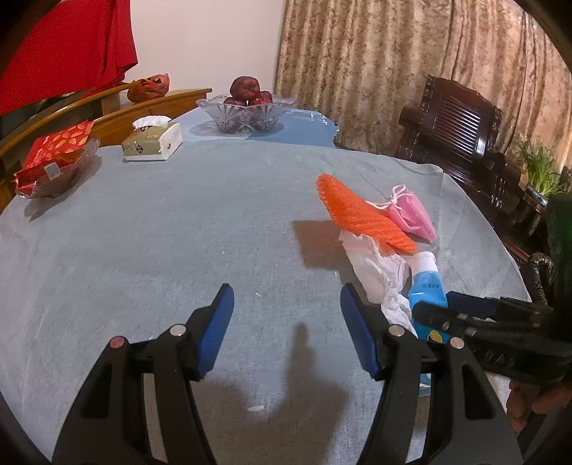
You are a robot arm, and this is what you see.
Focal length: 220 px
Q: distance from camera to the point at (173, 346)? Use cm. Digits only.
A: 6.3
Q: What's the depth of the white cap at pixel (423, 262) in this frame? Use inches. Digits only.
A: 7.3
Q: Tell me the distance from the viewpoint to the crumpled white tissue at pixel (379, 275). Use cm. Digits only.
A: 16.7
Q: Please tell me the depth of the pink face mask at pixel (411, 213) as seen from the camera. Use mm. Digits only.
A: 221
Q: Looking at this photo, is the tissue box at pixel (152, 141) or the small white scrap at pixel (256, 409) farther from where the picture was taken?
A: tissue box
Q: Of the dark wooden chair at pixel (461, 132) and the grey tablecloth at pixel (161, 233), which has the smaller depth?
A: grey tablecloth
